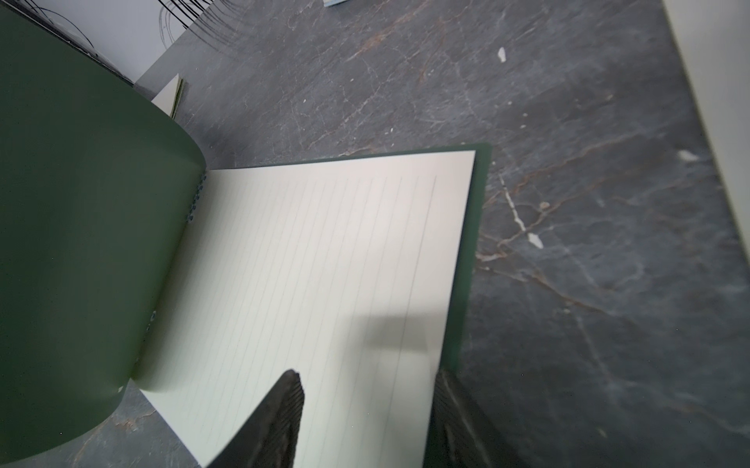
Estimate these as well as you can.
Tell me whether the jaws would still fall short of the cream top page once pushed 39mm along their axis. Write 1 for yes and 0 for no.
1
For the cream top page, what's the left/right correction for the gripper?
left: 32mm
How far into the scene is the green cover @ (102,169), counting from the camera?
approximately 163mm
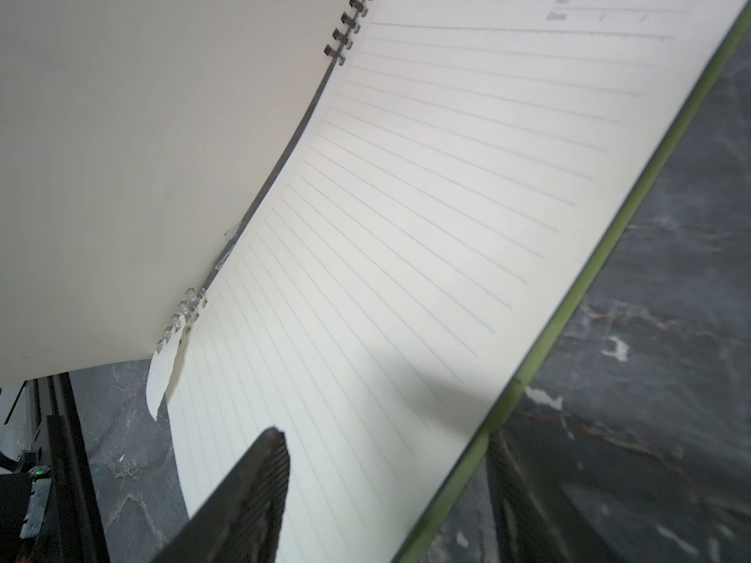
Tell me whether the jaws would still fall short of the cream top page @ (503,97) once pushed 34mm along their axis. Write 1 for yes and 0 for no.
1
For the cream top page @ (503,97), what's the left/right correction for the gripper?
right: 41mm
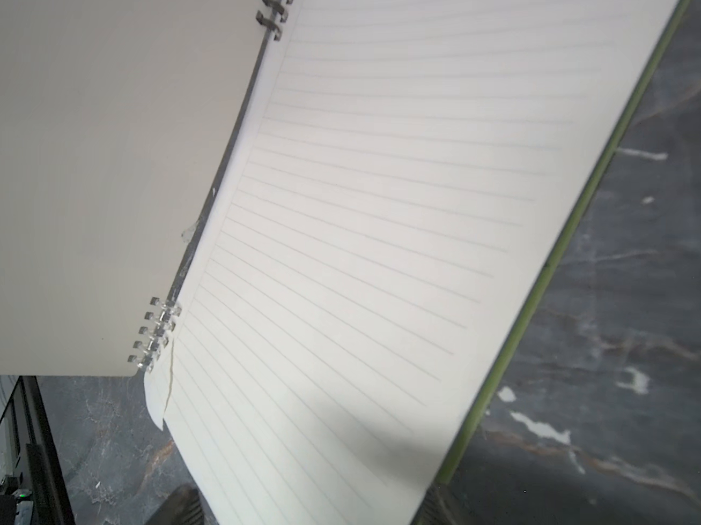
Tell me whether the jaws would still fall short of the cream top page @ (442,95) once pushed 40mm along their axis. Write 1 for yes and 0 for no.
1
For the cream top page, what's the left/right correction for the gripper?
right: 47mm
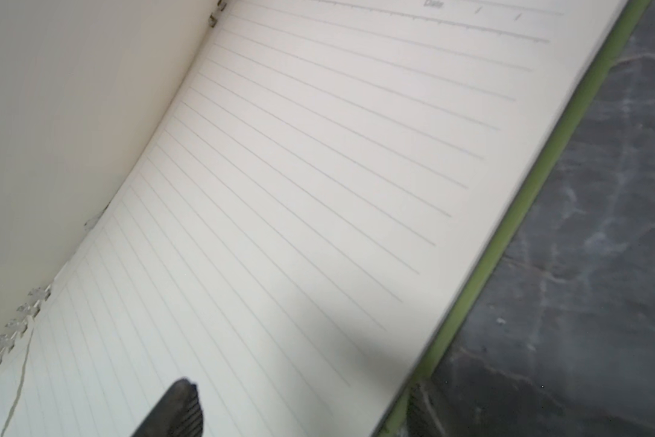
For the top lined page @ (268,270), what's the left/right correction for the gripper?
left: 13mm
